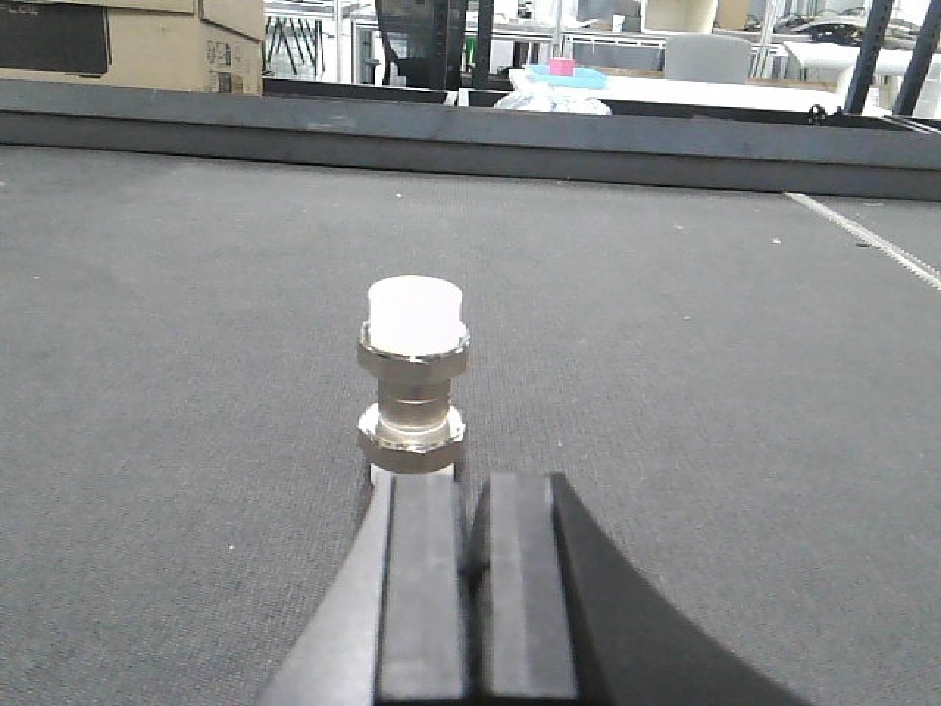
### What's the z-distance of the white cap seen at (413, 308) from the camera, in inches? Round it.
11

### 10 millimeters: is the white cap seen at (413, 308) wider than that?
Yes.

